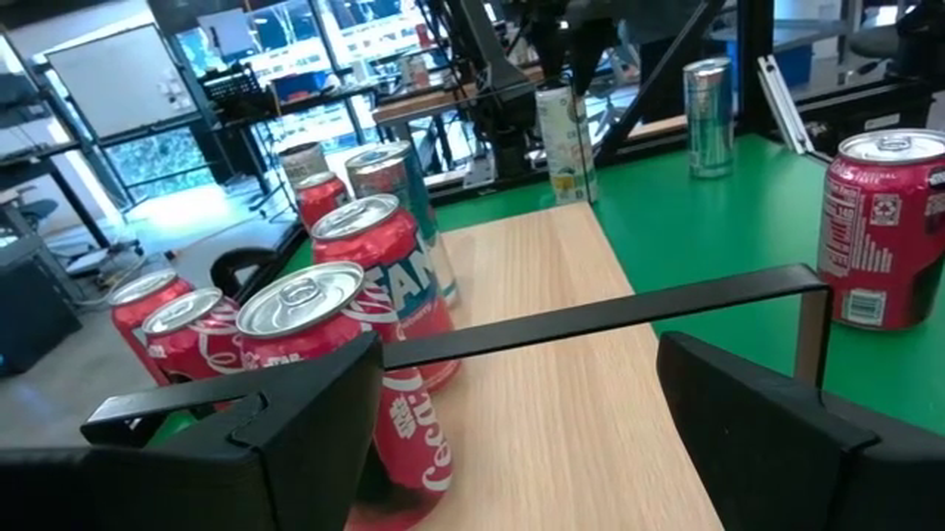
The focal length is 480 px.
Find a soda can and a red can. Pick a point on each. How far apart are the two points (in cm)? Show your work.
Soda can: pixel (155, 288), depth ≈ 39.3 cm
Red can: pixel (880, 255), depth ≈ 29.8 cm
Difference in the image plane ≈ 52.2 cm
Depth difference = 39.3 − 29.8 = 9.5 cm
Total distance = √(difference in the image plane² + depth difference²) = √(52.2² + 9.5²) = 53.1 cm
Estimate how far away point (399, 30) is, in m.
3.44
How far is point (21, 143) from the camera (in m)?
3.25
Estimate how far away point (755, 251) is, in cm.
44.5
